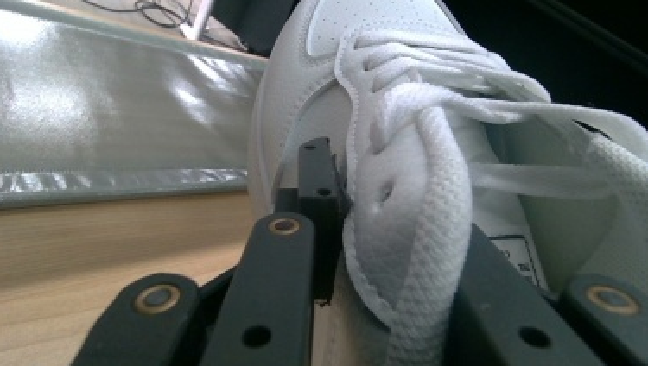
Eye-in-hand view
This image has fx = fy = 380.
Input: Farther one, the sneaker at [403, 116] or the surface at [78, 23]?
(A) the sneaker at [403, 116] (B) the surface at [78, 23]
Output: (B)
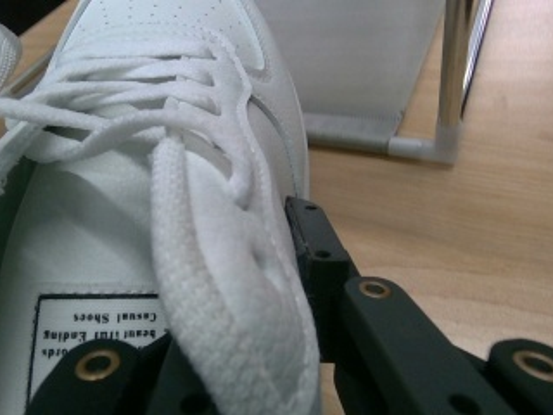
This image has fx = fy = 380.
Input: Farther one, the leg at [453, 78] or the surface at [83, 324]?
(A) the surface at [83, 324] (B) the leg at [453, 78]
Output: (B)
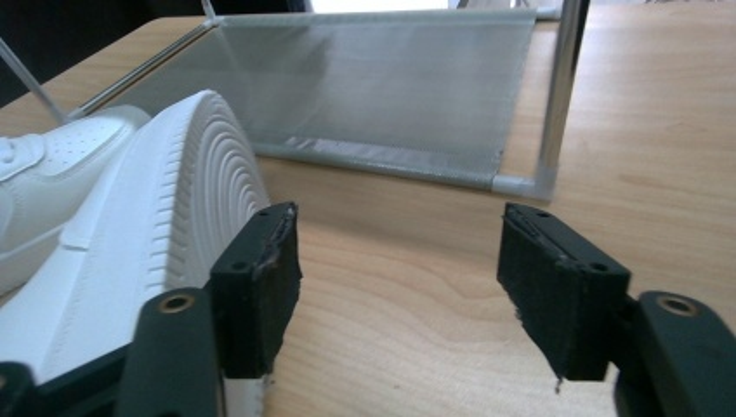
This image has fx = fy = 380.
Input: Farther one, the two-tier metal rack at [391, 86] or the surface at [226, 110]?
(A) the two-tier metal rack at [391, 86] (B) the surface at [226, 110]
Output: (A)
